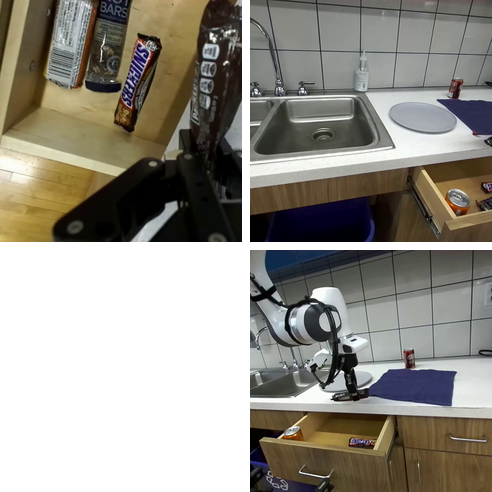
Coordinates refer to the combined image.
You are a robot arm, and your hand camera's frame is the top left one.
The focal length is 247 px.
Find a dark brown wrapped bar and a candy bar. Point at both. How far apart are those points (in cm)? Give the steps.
Dark brown wrapped bar: pixel (224, 71), depth ≈ 11.3 cm
Candy bar: pixel (139, 82), depth ≈ 29.4 cm
Offset in the image plane ≈ 5.5 cm
Depth offset = 29.4 - 11.3 = 18.1 cm
Distance = √(offset in the image plane² + depth offset²) = √(5.5² + 18.1²) = 18.9 cm
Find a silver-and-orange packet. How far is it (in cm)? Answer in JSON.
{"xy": [69, 44], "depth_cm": 27.6}
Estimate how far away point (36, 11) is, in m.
0.224
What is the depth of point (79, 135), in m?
0.304
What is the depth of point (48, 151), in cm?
25.8
